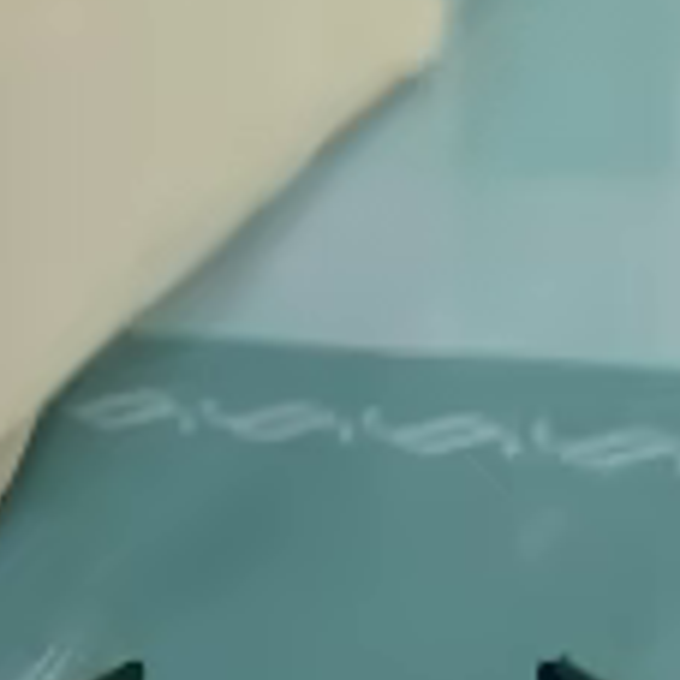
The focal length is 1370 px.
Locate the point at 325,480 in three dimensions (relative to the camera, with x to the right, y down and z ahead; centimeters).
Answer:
(-0.4, 3.3, 32.0)

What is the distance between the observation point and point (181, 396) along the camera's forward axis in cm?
32.0

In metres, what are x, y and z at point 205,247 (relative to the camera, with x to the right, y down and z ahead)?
(-0.030, -0.021, 0.308)

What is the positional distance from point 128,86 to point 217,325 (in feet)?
0.18

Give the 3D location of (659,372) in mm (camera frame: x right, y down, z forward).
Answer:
(69, 7, 298)

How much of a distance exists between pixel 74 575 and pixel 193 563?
1.25 inches

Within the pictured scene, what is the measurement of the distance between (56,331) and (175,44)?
2.89 inches

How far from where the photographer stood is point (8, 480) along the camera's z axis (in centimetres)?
33.7

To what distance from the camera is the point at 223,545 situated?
1.083 ft

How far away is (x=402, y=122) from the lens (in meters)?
0.29

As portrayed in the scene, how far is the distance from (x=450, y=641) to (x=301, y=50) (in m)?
0.14

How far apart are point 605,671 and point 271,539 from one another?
86mm

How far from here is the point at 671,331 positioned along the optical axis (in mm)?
295

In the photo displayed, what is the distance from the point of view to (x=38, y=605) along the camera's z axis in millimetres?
344

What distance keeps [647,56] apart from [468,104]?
0.121 feet

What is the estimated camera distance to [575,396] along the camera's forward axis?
0.994 feet

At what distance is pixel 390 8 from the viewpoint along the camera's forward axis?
0.930 feet

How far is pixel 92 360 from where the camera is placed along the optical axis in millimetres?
322
